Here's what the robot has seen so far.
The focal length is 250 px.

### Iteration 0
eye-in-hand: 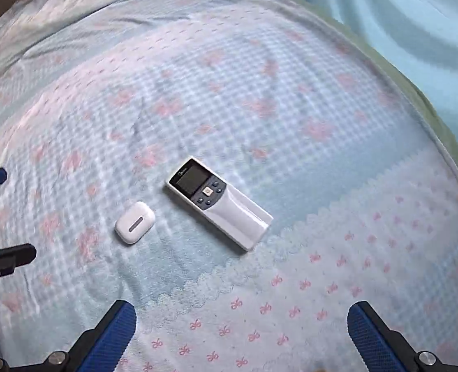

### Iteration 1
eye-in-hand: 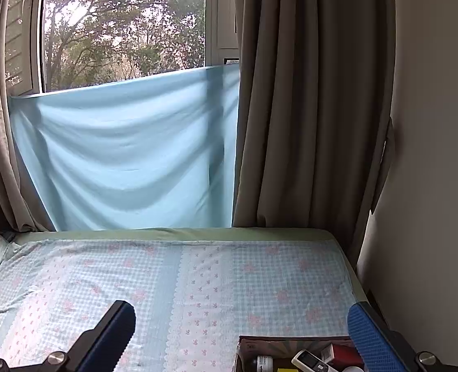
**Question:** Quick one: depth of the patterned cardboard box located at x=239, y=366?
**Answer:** approximately 16.6 inches

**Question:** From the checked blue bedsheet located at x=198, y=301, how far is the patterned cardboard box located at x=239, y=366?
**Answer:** approximately 10.2 inches

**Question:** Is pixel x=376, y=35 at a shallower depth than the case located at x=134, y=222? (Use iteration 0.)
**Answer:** no

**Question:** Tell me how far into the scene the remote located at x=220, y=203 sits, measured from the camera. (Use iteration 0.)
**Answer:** approximately 12.7 inches

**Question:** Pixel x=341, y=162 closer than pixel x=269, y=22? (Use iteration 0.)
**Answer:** yes

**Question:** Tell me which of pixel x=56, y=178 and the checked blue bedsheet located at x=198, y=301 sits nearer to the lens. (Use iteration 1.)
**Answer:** the checked blue bedsheet located at x=198, y=301

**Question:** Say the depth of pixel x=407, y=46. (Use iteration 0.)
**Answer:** approximately 19.3 inches

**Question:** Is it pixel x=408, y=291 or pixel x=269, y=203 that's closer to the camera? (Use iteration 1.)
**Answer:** pixel x=408, y=291

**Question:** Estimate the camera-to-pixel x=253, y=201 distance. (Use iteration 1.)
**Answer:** approximately 39.1 inches

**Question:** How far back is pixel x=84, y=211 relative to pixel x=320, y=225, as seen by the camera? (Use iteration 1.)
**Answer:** approximately 8.0 inches

